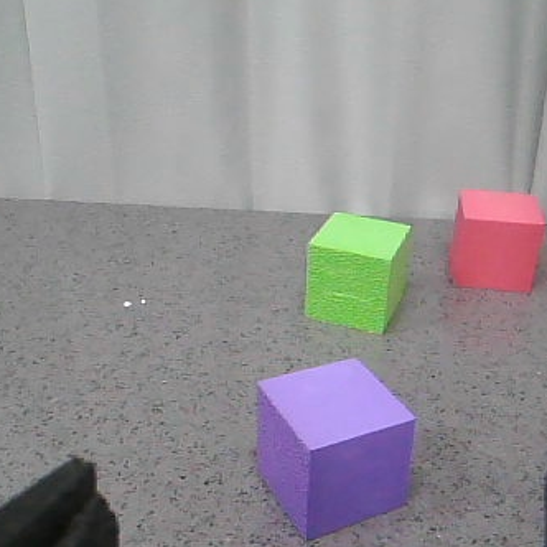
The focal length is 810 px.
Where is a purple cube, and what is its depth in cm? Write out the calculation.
Location: (335, 442)
Edge pixels: (317, 368), (356, 521)
Span in pixels = √((356 − 317)² + (521 − 368)²) = 158 px
Actual span ≈ 8.1 cm
Depth = focal length × actual span / span in pixels = 810 × 8.1 / 158 = 41.5 cm
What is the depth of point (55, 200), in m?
0.736
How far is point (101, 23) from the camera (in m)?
0.663
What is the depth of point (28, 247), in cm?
65.4
